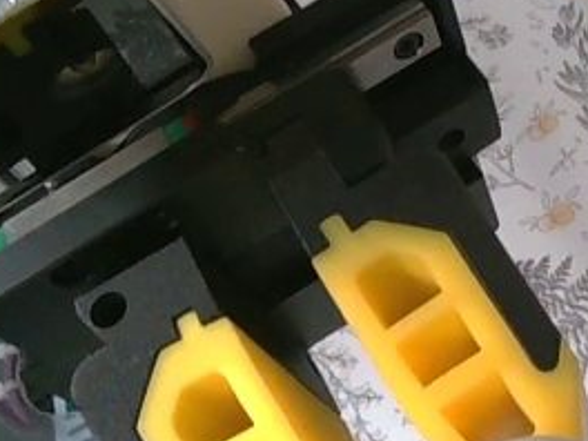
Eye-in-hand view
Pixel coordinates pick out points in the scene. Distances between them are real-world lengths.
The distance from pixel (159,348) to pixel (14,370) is 471 millimetres.
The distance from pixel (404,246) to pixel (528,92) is 381 millimetres.
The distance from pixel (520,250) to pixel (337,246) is 329 millimetres.
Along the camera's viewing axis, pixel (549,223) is 444 millimetres out.
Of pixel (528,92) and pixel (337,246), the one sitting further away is pixel (528,92).
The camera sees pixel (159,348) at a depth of 140 millimetres.
